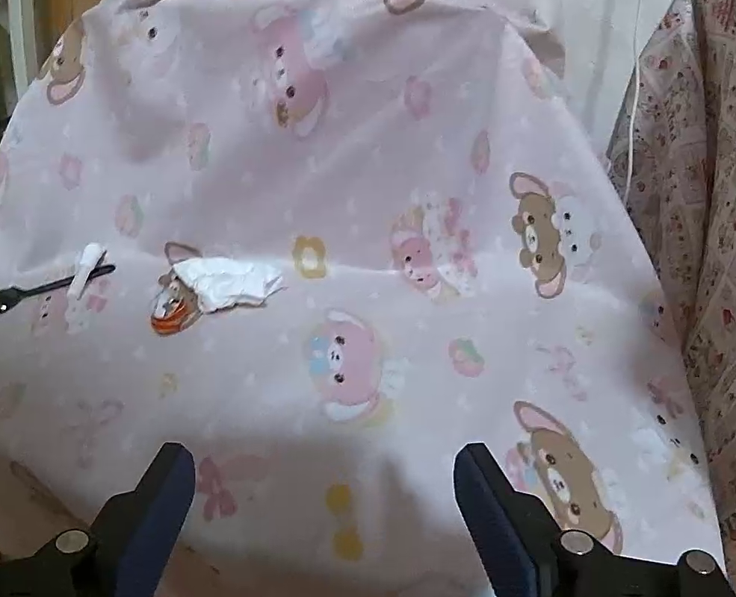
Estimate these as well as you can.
Give the depth of pixel (373, 363) relative to the camera. Round it.
Answer: 25 cm.
Estimate the real-world distance between pixel (634, 139) and pixel (208, 198). Round it.
Answer: 42 cm.
How far away from the viewer does pixel (208, 198) sit? Round it.
Answer: 30 cm.
